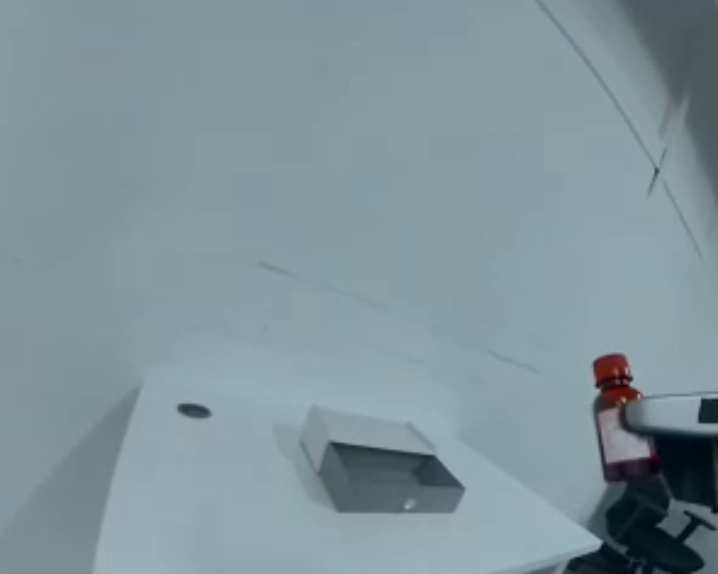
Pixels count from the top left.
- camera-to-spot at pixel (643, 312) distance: 56.5 inches
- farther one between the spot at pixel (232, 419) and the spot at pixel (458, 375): the spot at pixel (458, 375)
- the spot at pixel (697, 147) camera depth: 57.9 inches
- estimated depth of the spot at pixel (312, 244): 35.1 inches
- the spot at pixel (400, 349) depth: 39.0 inches
